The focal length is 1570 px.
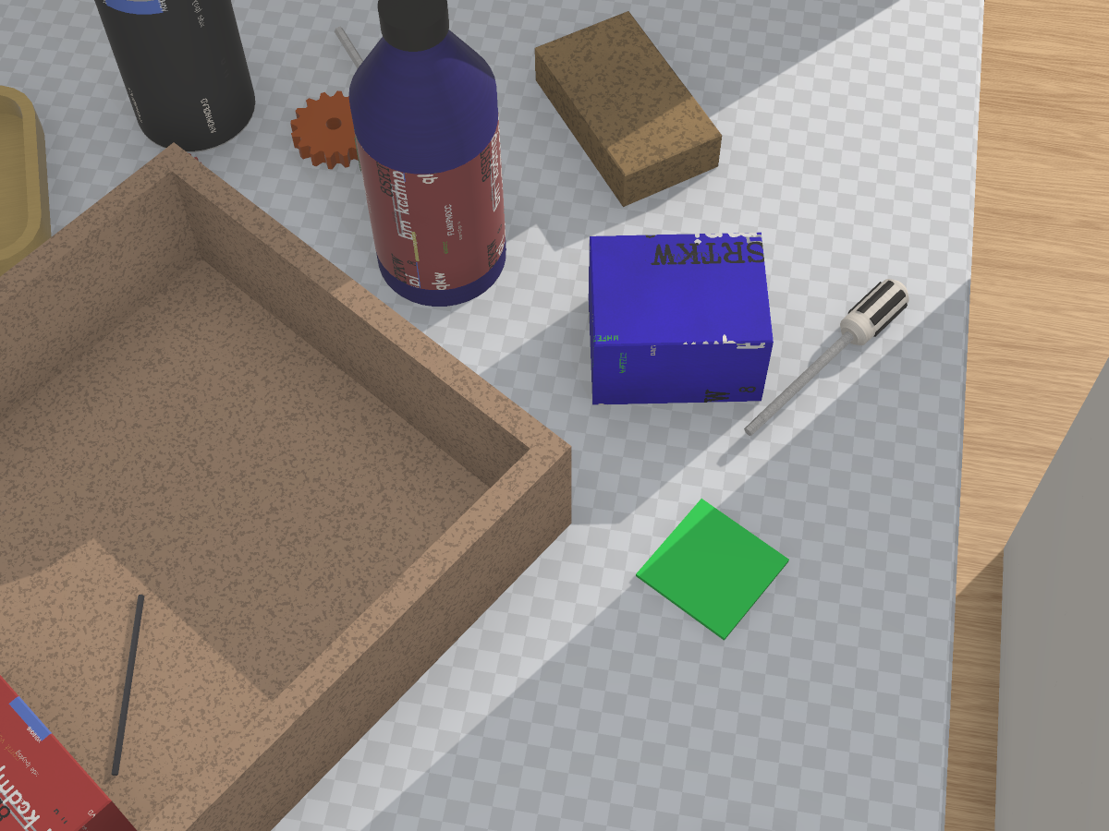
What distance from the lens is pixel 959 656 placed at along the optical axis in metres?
1.590

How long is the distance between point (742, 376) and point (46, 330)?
33.8 cm

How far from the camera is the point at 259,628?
721 millimetres

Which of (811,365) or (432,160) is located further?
(811,365)

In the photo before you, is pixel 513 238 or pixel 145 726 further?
pixel 513 238

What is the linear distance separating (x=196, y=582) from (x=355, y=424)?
0.358ft

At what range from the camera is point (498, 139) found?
0.745 metres

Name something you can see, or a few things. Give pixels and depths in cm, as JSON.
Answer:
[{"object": "gear", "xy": [325, 131], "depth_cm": 86.1}]

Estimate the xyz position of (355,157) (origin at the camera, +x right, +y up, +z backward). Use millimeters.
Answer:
(-109, 141, -862)

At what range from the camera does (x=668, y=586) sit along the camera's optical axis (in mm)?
730

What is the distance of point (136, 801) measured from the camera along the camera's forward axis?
2.232 ft

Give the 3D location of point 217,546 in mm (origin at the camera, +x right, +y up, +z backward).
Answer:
(-159, -62, -742)

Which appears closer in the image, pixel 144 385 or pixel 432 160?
pixel 432 160

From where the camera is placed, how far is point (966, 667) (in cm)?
158.4

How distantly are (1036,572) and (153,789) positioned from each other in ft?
3.333

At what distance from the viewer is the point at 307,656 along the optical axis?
0.714m

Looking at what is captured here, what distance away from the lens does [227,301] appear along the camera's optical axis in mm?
813

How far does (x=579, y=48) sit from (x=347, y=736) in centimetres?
40.2
